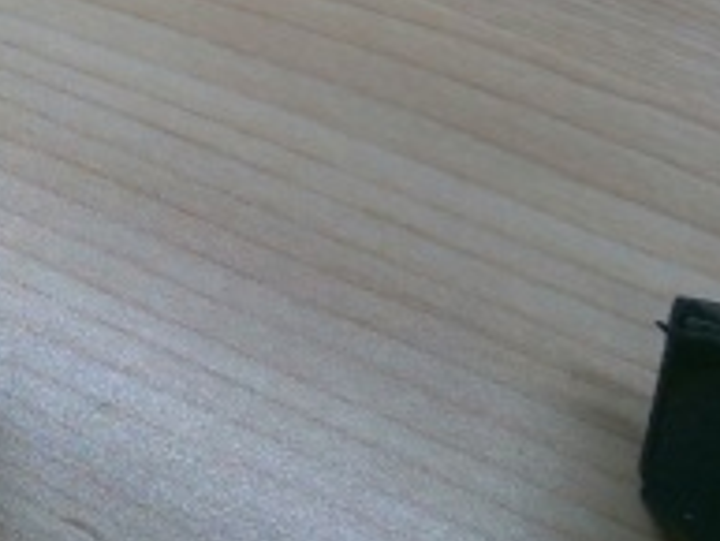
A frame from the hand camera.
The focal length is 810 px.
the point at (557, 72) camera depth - 139 millimeters.
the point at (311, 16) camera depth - 137 millimeters.
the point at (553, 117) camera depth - 135 millimeters.
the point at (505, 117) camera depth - 133 millimeters.
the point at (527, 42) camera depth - 141 millimeters.
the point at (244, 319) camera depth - 111 millimeters.
